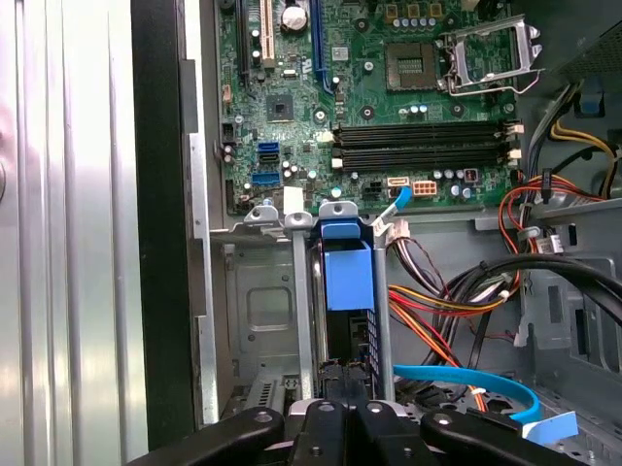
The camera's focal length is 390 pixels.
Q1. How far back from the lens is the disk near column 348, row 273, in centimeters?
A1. 17.1 centimeters

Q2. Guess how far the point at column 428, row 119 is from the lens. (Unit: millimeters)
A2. 318 millimeters

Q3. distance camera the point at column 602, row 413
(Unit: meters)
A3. 0.248 meters

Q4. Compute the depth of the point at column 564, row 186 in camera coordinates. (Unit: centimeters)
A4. 27.8 centimeters

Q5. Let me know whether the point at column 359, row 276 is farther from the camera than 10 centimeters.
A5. yes

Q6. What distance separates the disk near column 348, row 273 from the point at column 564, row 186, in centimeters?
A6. 20.6 centimeters

